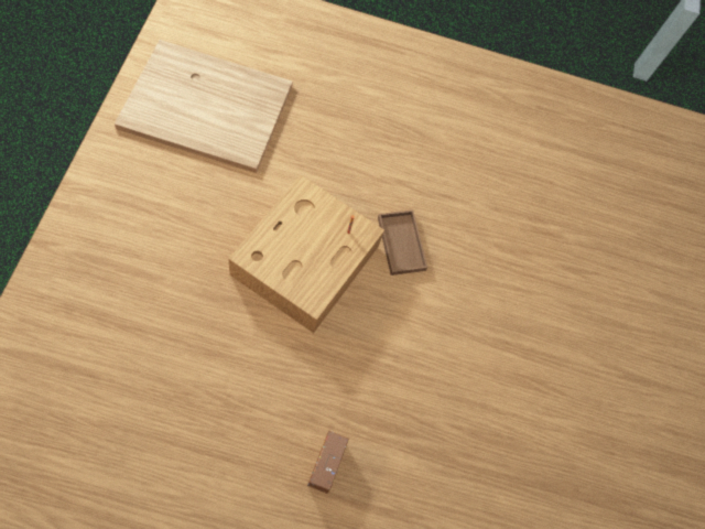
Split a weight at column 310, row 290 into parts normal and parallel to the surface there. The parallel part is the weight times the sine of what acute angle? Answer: 0 degrees.
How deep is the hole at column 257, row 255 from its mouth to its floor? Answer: 9 mm.
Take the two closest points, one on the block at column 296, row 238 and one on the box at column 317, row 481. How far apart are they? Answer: 118 mm.
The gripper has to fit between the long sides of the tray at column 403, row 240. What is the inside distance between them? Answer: 41 mm.
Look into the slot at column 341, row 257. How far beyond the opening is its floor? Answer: 4 mm.
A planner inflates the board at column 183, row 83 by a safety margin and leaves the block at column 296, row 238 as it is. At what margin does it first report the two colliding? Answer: 60 mm.
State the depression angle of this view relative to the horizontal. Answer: 65 degrees.
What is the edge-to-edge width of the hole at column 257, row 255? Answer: 14 mm.
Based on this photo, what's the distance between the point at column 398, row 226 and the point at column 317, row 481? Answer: 329 mm.
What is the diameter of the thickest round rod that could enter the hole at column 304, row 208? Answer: 25 mm.
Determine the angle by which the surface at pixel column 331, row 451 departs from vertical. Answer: 90 degrees.
